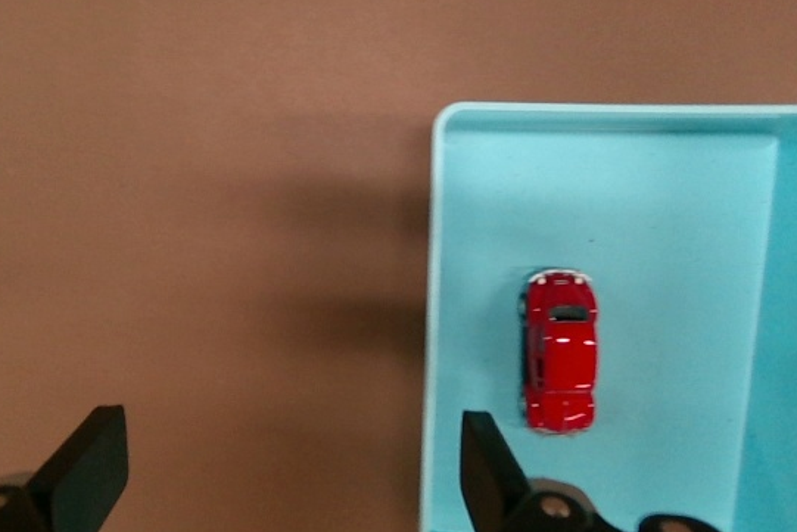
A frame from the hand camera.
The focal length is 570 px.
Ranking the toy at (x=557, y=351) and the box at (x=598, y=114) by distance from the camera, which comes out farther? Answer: The toy is more distant.
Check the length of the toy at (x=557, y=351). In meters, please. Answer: close to 0.106 meters
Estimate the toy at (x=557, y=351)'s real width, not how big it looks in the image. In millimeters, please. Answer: I'd say 47 millimeters.
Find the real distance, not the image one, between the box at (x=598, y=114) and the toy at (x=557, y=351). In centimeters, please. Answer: Somewhere around 15.0 centimeters.
